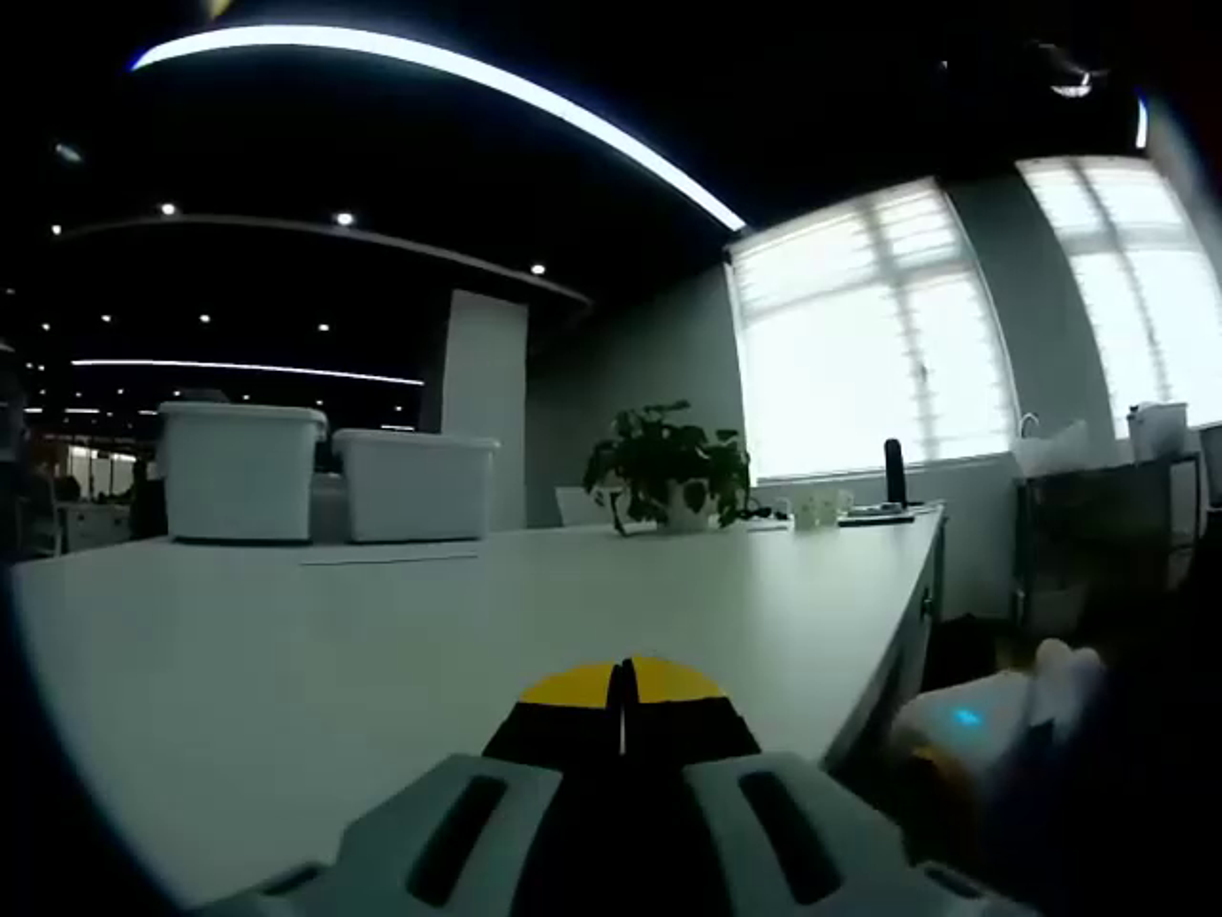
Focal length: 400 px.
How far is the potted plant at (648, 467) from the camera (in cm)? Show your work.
Physical span ~ 39.3 cm
Edge pixels: (586, 471), (748, 462)
Span in the image = sqrt((748 - 586)**2 + (471 - 462)**2) = 162 px
Distance from the camera = focal length * physical span / span in the image = 400 * 39.3 / 162 = 97.0 cm
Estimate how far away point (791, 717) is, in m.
0.106
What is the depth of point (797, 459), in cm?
232.8
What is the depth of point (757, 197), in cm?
241.8
